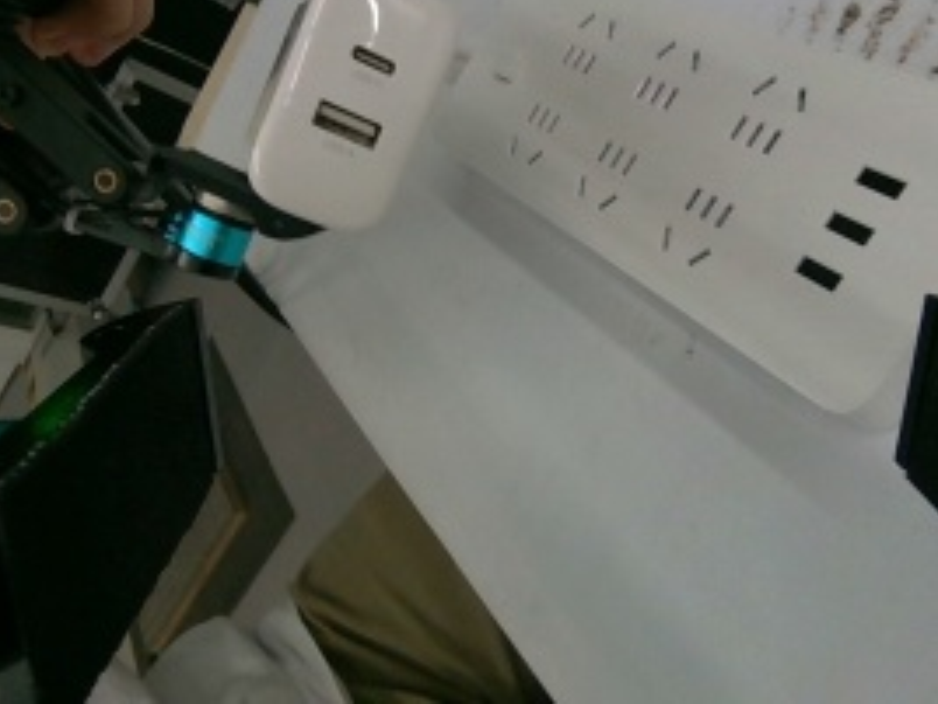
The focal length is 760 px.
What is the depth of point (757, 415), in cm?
23.1
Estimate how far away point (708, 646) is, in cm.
22.1
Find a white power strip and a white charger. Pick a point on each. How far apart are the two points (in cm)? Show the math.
White power strip: pixel (803, 187), depth ≈ 21.1 cm
White charger: pixel (358, 71), depth ≈ 13.6 cm
Difference across the image ≈ 11.2 cm
Depth difference = 21.1 - 13.6 = 7.5 cm
Total distance = √(difference across the image² + depth difference²) = √(11.2² + 7.5²) = 13.5 cm
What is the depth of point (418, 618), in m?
0.476
